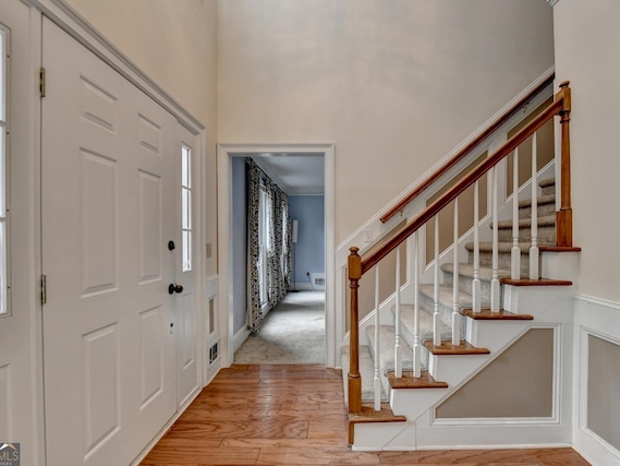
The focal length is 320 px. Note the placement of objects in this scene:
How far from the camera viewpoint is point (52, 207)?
1.20 m

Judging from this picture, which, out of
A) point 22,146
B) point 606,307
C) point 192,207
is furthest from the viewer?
point 192,207

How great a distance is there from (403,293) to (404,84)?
180 cm

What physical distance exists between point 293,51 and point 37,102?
2.22 metres

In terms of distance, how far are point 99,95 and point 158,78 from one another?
527mm

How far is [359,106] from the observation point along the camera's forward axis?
286 centimetres

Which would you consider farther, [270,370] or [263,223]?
[263,223]

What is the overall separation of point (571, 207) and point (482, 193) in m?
1.08

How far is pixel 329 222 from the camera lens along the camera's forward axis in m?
2.84

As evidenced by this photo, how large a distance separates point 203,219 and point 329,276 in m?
1.17

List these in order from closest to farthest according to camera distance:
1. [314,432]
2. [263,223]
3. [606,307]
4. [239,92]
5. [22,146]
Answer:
[22,146] → [606,307] → [314,432] → [239,92] → [263,223]

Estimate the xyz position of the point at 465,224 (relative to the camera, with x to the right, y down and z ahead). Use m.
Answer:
(1.35, -0.08, 2.87)

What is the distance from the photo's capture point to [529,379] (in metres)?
1.85

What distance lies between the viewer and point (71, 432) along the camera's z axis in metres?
1.28

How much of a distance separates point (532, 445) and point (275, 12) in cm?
364

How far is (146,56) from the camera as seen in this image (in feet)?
5.79

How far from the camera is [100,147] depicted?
4.75 feet

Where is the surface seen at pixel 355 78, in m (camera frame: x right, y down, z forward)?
(0.40, -1.36, 2.85)

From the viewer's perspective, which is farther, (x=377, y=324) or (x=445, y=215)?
(x=445, y=215)

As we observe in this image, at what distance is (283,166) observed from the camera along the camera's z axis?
509cm

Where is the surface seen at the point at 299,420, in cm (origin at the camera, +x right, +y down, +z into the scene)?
(-7, 121, 209)

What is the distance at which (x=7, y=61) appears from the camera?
3.37ft

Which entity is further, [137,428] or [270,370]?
[270,370]
